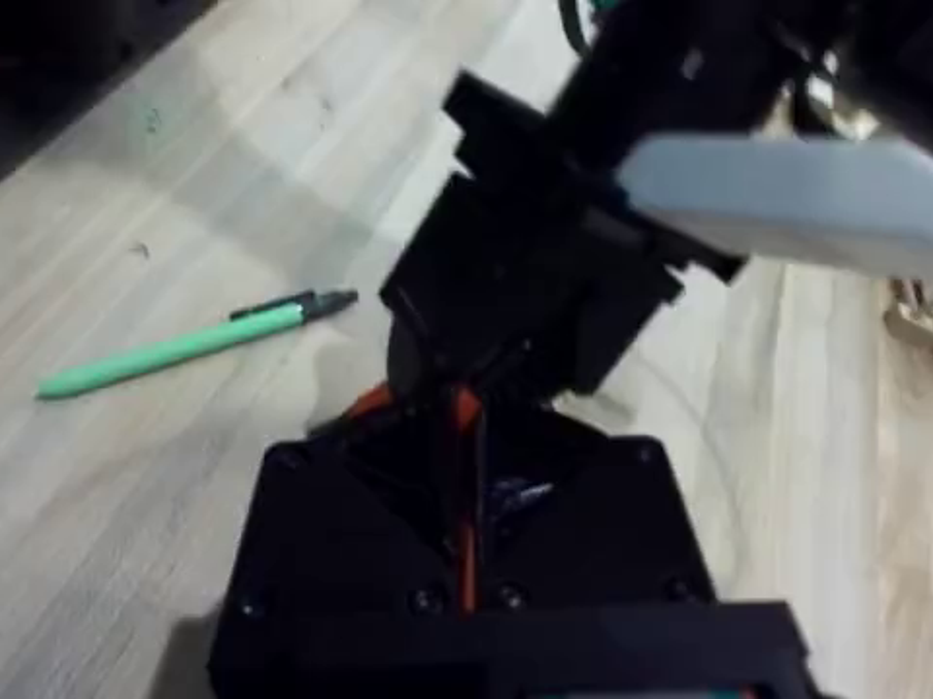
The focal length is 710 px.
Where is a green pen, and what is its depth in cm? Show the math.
Pixel: (189, 346)
Edge pixels: (37, 390), (357, 292)
Size in pixels = √((357 - 37)² + (390 - 292)²) = 335 px
Real size ≈ 14.8 cm
Depth = focal length · real size / size in pixels = 710 · 14.8 / 335 = 31.4 cm
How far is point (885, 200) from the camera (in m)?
0.144
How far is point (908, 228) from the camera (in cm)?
14.1
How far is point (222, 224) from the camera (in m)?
0.359
